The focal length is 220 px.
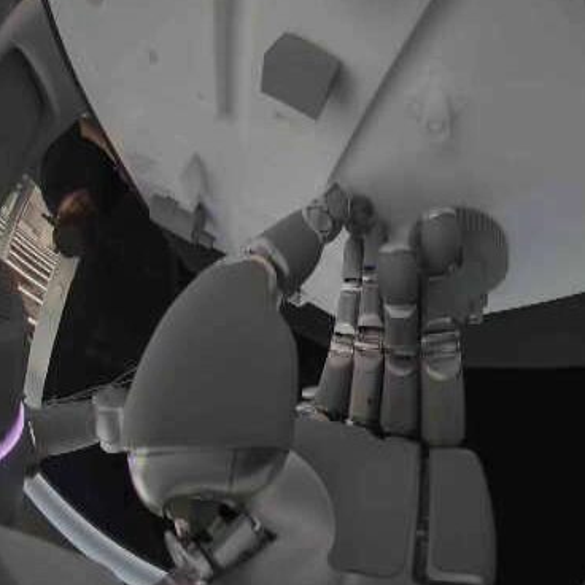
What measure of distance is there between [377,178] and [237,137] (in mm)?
83

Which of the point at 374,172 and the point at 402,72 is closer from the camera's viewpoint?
the point at 402,72

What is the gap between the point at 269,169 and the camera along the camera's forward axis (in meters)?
0.13

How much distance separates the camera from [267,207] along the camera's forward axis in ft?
0.54

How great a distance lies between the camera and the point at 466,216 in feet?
0.27

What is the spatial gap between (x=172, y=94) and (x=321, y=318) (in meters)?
0.36

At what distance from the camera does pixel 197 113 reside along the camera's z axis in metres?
0.11

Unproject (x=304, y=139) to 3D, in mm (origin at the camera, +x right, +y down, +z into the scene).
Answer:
(5, -58, 93)

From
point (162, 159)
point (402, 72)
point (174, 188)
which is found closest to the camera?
point (402, 72)

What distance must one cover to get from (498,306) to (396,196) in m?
0.12

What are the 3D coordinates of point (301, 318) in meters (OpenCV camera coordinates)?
(0.019, 0.046, 0.474)

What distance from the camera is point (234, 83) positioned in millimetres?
88

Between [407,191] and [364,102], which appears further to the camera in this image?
[407,191]

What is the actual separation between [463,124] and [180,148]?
17.6 cm

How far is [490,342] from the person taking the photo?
18.4cm

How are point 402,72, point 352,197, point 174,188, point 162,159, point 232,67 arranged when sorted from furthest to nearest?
point 174,188
point 162,159
point 352,197
point 232,67
point 402,72

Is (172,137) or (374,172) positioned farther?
(172,137)

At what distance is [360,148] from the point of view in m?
0.09

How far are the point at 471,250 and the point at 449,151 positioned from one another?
1.69 inches

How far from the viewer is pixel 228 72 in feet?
0.27

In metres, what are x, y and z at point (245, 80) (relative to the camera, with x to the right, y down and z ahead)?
(-0.024, -0.081, 0.084)

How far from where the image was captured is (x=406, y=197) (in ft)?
0.33

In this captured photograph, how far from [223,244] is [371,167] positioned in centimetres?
22.2
